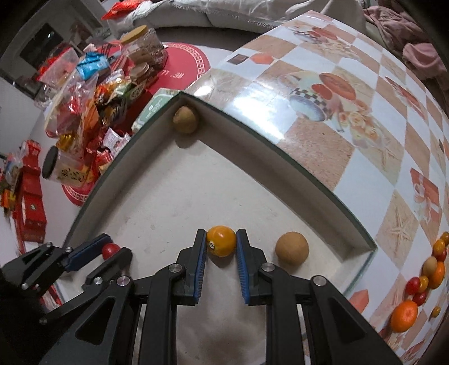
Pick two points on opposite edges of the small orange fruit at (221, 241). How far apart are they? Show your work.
Real size ≈ 2.2 cm
Edge pixels: (221, 225), (221, 257)
Apparent size = 257 - 225 = 32 px
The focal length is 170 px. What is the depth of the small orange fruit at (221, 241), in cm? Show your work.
Distance = focal length · real size / apparent size = 170 · 2.2 / 32 = 11.7 cm
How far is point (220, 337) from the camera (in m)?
0.11
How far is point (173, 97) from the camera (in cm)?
13.5
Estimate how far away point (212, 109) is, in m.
0.13
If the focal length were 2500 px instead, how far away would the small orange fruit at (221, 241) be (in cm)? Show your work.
Distance = focal length · real size / apparent size = 2500 · 2.2 / 32 = 171.9 cm
